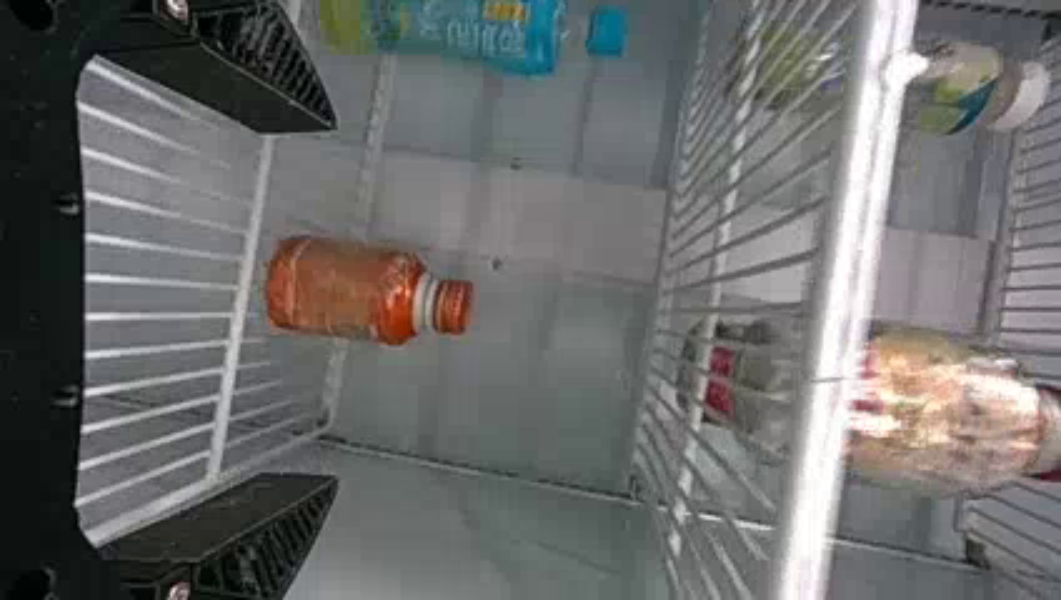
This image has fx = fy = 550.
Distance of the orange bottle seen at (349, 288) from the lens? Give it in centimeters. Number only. 33.9
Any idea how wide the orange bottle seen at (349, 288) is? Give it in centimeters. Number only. 5.8
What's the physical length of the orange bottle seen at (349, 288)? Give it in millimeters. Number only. 126
